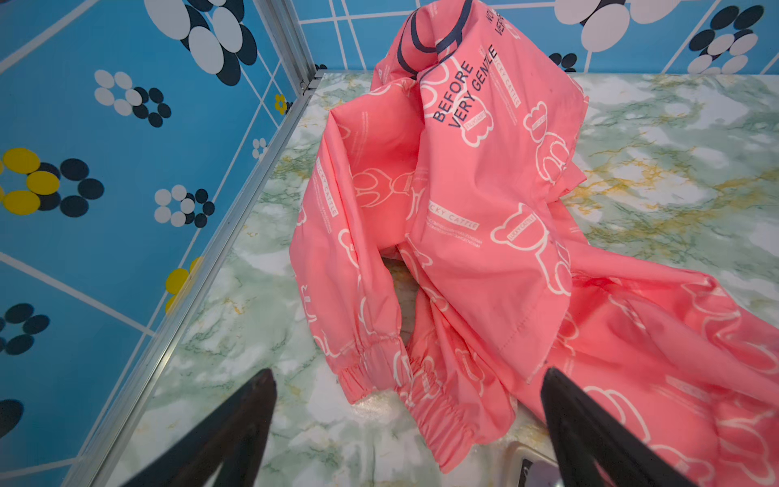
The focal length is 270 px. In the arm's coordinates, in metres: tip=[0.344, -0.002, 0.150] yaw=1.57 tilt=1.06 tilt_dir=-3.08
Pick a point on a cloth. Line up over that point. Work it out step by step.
Cloth: pixel (444, 169)
Spot straight below the gripper: (417, 402)
Offset right in the image ≈ 0.025 m
Offset up in the image ≈ 0.107 m
Image right, in the arm's axes = (cos(yaw), sin(yaw)) = (cos(1.57), sin(1.57)) = (0.001, 1.000)
Image up, in the arm's axes = (-sin(yaw), cos(yaw)) = (-1.000, 0.001)
Move = offset right × image right + offset up × image up = 0.025 × (0.001, 1.000) + 0.107 × (-1.000, 0.001) = (-0.107, 0.025) m
New position = tip + move = (0.344, -0.002) + (-0.107, 0.025) = (0.237, 0.023) m
Length of the move = √((-0.107)² + 0.025²) = 0.110 m
Lined up before the move (within 0.02 m)? 0.110 ≥ 0.02, so no
